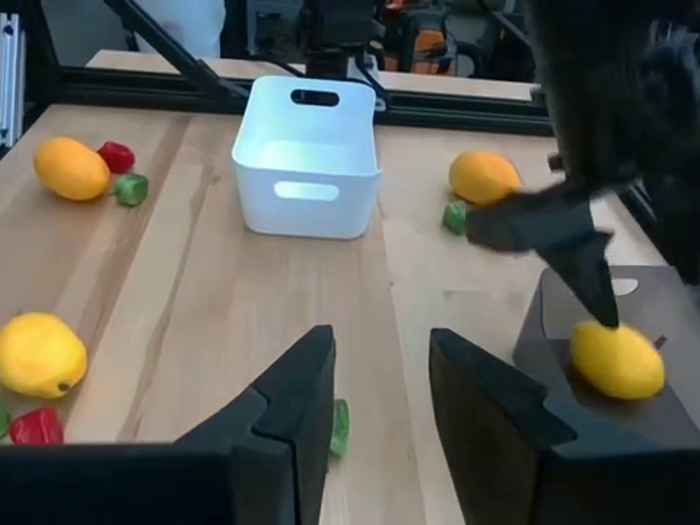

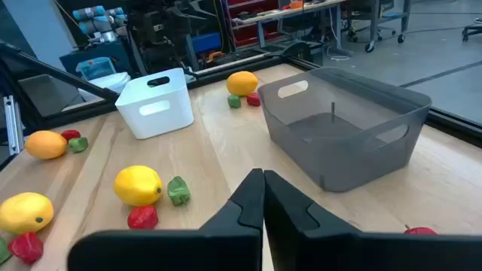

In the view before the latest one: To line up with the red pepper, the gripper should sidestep left.
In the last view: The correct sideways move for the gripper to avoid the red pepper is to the right.
